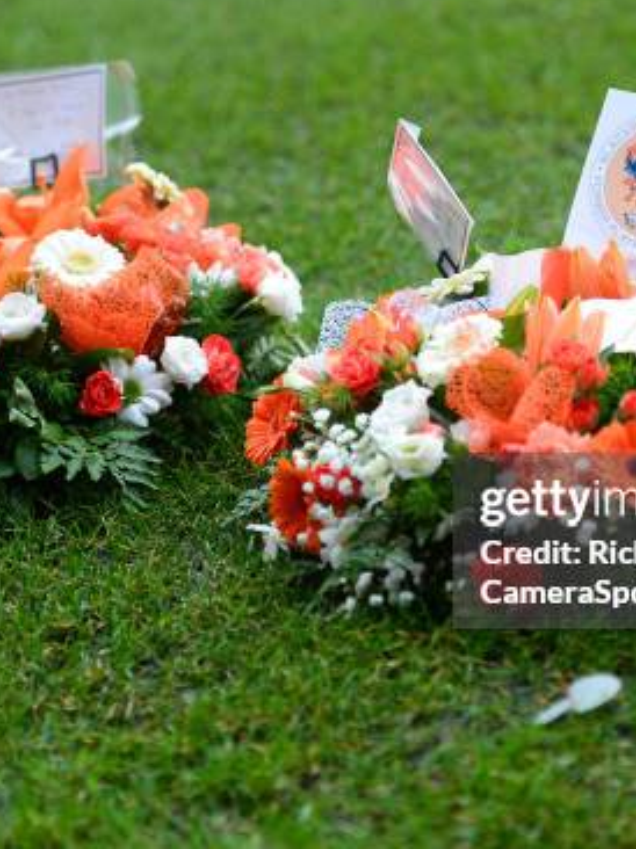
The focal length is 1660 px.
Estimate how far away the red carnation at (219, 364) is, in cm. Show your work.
Opposite edges: (220, 335), (223, 395)
True span ≈ 12.7 cm
Span in pixels = √((223 - 220)² + (395 - 335)²) = 60 px
Depth = focal length · true span / span in pixels = 1660 · 12.7 / 60 = 351.4 cm
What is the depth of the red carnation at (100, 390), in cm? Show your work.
Opposite edges: (100, 369), (100, 418)
True span ≈ 9.9 cm
Span in pixels = 418 - 369 = 49 px
Depth = focal length · true span / span in pixels = 1660 · 9.9 / 49 = 335.4 cm
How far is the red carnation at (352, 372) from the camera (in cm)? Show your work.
Opposite edges: (335, 354), (376, 385)
True span ≈ 9.2 cm
Span in pixels = √((376 - 335)² + (385 - 354)²) = 51 px
Depth = focal length · true span / span in pixels = 1660 · 9.2 / 51 = 299.5 cm
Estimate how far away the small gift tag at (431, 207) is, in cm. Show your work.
Opposite edges: (392, 142), (465, 265)
True span ≈ 28.9 cm
Span in pixels = √((465 - 392)² + (265 - 142)²) = 143 px
Depth = focal length · true span / span in pixels = 1660 · 28.9 / 143 = 335.5 cm
